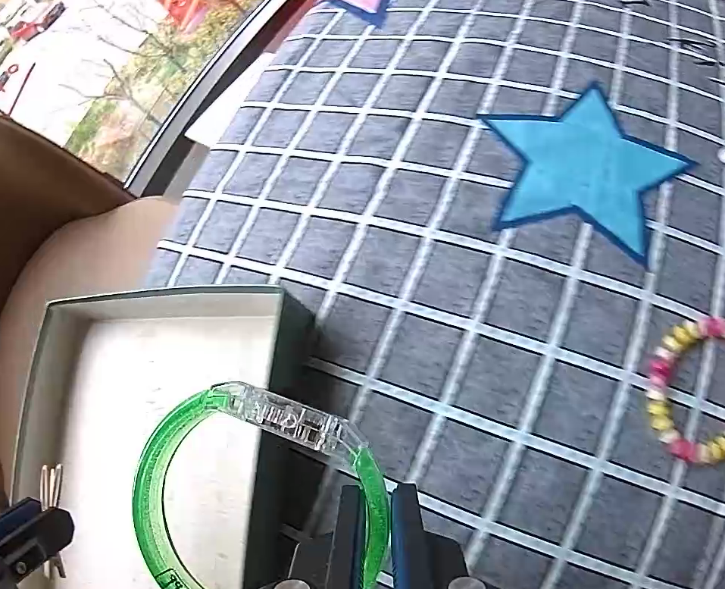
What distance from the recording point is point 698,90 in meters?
0.236

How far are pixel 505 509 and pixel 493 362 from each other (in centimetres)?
6.9

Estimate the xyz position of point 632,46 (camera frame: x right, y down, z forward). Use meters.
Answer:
(0.191, -0.193, 0.265)

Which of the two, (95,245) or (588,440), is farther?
(95,245)

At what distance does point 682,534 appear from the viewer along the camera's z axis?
0.498ft

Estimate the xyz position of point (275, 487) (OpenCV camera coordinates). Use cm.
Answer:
(-4.3, 9.2, 20.9)

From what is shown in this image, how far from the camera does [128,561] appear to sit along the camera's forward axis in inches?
8.95

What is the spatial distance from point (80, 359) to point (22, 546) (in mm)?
191

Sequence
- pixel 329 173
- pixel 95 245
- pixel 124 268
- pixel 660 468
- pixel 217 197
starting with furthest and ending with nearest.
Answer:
pixel 95 245 → pixel 124 268 → pixel 217 197 → pixel 329 173 → pixel 660 468

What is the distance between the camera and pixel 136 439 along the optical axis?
0.257m

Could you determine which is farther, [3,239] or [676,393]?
[3,239]

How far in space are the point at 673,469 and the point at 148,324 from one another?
315mm

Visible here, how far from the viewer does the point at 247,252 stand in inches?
11.29

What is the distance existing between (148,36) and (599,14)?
102.1 cm

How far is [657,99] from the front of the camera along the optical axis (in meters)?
0.243

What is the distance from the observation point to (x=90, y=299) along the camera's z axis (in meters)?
0.277

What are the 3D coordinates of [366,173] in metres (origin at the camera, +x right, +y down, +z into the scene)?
(0.002, -0.075, 0.281)

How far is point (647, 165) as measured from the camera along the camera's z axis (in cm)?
22.8

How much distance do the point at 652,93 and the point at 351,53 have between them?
222mm

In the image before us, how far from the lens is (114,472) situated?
0.254 meters

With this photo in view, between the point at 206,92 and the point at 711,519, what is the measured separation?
47.84 inches

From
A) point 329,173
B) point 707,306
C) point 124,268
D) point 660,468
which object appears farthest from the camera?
point 124,268

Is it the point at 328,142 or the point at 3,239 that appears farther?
the point at 3,239
